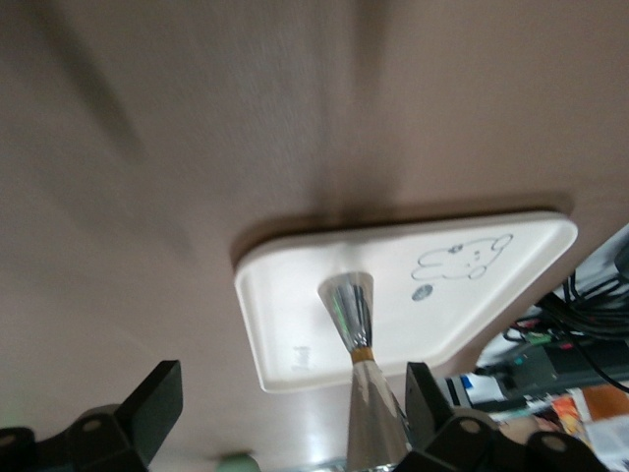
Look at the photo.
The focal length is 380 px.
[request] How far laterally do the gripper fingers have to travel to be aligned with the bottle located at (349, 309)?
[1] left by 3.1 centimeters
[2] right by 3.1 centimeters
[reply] [2] right by 3.1 centimeters
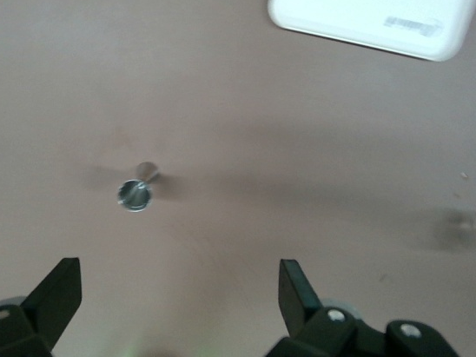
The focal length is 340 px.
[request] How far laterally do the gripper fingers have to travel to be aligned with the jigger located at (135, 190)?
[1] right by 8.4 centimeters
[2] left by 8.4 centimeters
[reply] [2] left by 8.4 centimeters
